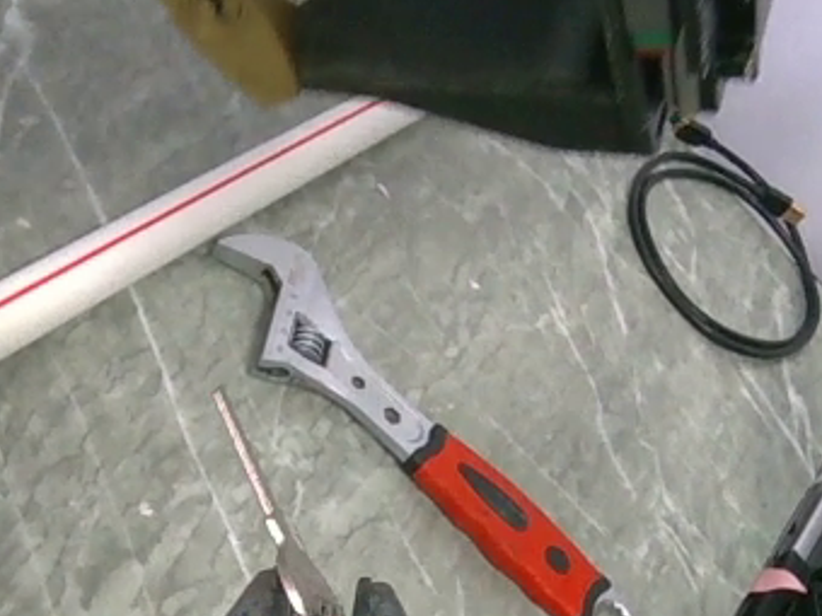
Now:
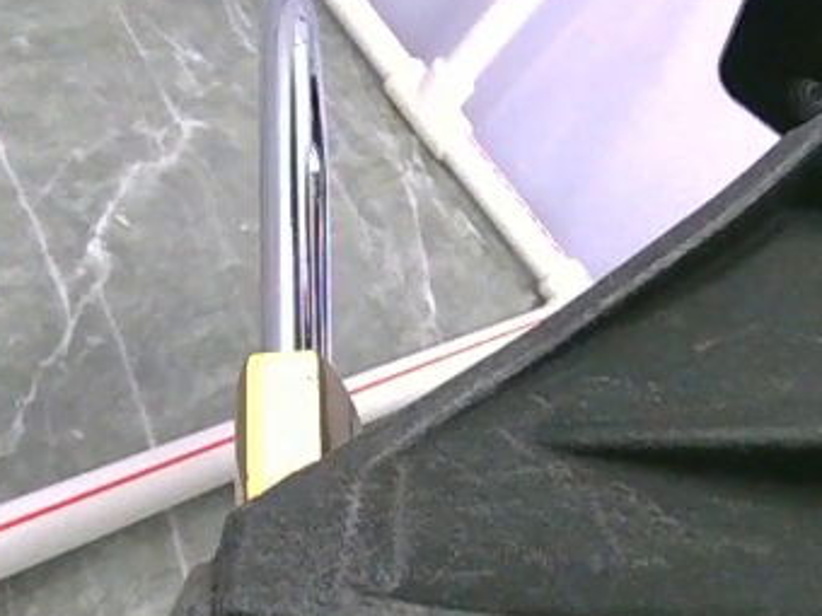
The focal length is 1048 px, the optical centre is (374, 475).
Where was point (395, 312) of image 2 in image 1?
hidden
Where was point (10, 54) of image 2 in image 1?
out of view
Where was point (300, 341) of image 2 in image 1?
moved
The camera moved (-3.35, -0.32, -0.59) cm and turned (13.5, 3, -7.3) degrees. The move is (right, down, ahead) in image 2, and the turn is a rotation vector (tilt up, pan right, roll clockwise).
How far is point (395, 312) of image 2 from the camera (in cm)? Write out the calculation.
Match in image 1: hidden, so can't triangulate
Depth by eye ≈ 61.5 cm
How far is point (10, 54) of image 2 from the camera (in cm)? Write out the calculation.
Match in image 1: out of view, so can't triangulate
Depth by eye ≈ 53.9 cm
